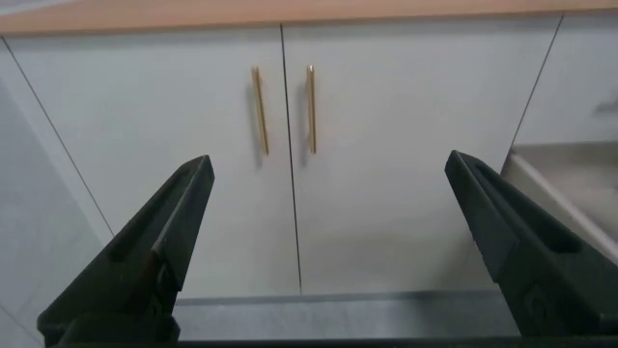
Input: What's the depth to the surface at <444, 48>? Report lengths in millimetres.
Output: 469 mm.
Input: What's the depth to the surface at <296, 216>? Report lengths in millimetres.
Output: 668 mm.
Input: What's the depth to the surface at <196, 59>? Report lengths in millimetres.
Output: 469 mm.
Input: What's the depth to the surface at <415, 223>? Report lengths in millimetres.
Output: 690 mm.
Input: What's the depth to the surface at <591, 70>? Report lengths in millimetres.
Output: 495 mm.
